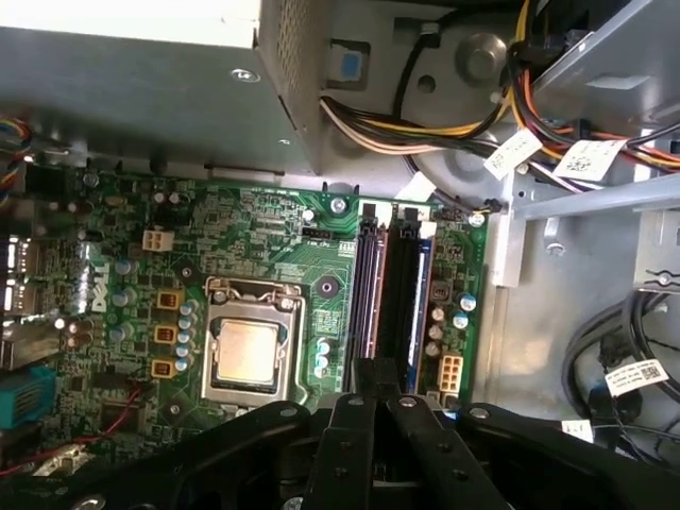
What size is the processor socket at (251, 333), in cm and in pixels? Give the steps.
Actual span ≈ 6.8 cm
Edge pixels: (246, 406), (256, 280)
Span in pixels = √((256 - 246)² + (406 - 280)²) = 126 px
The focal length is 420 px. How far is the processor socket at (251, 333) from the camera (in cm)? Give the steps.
Distance = focal length · actual span / span in pixels = 420 · 6.8 / 126 = 22.7 cm
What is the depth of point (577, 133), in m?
0.203
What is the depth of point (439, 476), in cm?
8.1
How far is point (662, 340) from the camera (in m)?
0.232
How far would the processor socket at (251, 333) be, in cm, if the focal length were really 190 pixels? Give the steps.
Distance = focal length · actual span / span in pixels = 190 · 6.8 / 126 = 10.3 cm
